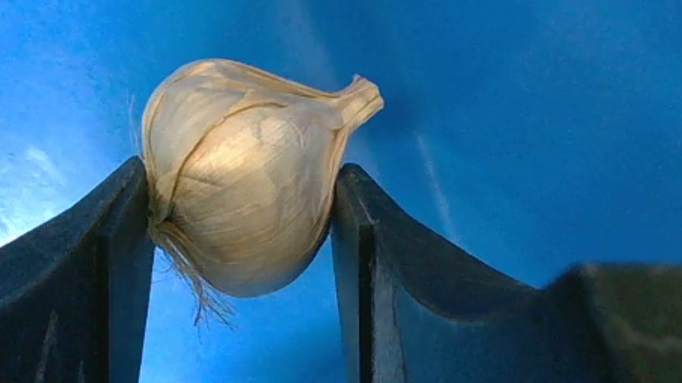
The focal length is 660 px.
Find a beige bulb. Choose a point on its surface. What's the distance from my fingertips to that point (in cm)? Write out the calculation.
Where the fingertips would meet: at (247, 178), depth: about 14.9 cm
Beige bulb: at (245, 133), depth: about 12.7 cm
Forward = object depth - fingertip depth = 12.7 - 14.9 = -2.2 cm
Right of the fingertips: about 0.0 cm
Down from the fingertips: about -1.1 cm
Straight-line distance = sqrt(forward^2 + right^2 + down^2) = sqrt((-2.2)^2 + 0.0^2 + (-1.1)^2) = 2.5 cm
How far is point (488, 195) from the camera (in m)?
0.185
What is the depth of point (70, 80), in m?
0.176
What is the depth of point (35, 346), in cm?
7.3
